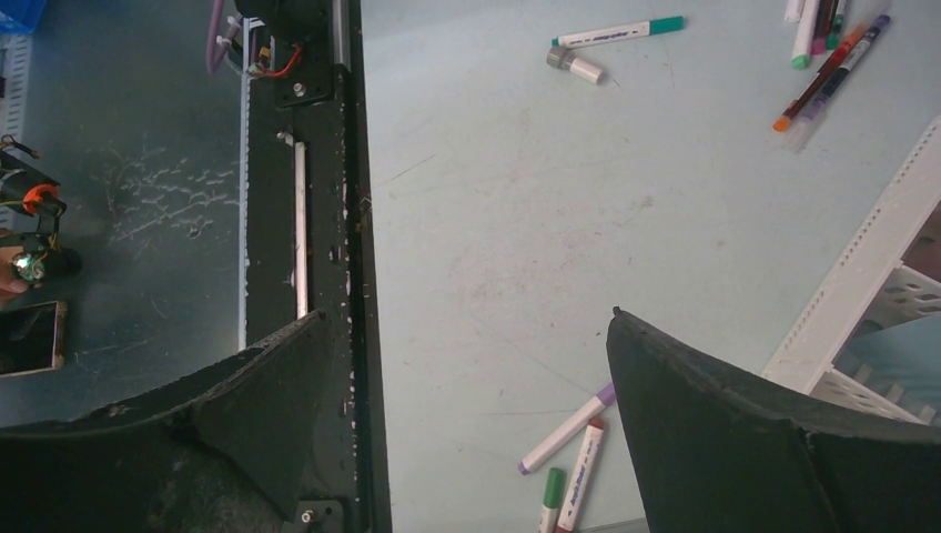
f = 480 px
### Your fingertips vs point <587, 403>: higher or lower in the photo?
higher

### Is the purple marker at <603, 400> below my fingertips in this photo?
yes

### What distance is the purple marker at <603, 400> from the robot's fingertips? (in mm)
294 mm

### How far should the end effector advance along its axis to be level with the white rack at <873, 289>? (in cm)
9.8 cm

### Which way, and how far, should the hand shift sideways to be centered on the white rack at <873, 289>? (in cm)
25.8 cm right

